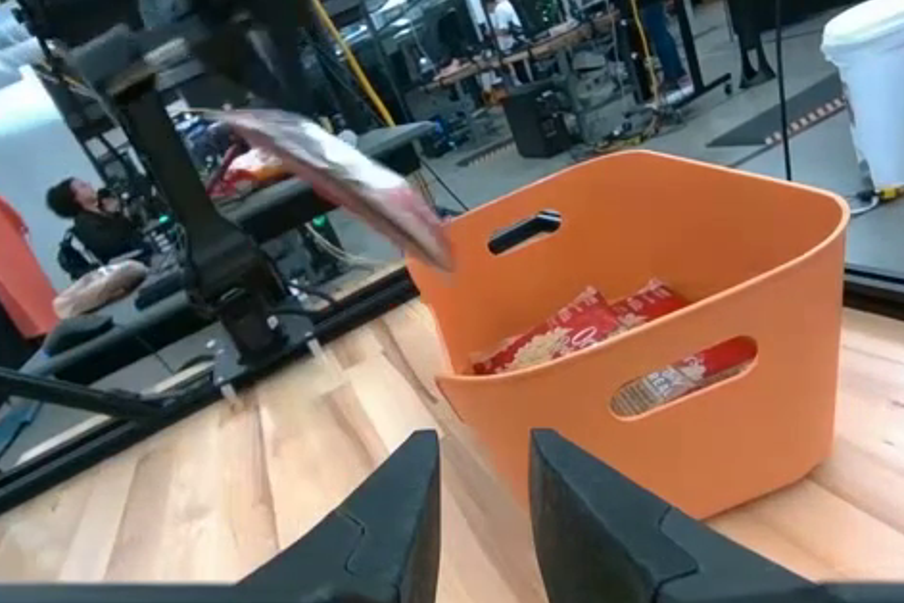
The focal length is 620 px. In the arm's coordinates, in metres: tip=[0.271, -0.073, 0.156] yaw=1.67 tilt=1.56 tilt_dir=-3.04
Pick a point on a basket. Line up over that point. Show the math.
Basket: pixel (718, 229)
Going straight down, the gripper lands: below the picture
Error right in the picture ≈ 0.136 m
Error up in the picture ≈ 0.254 m
Picture right, in the arm's axes = (cos(yaw), sin(yaw)) = (cos(1.67), sin(1.67)) = (-0.099, 0.995)
Picture up, in the arm's axes = (-sin(yaw), cos(yaw)) = (-0.995, -0.099)
Move = error right · picture right + error up · picture up = 0.136 · (-0.099, 0.995) + 0.254 · (-0.995, -0.099) = (-0.266, 0.110) m
Goal = tip + move = (0.271, -0.073) + (-0.266, 0.110) = (0.005, 0.037) m
Length of the move = √((-0.266)² + 0.110²) = 0.288 m
Lined up to begin with (within 0.02 m)? 0.288 ≥ 0.02, so no
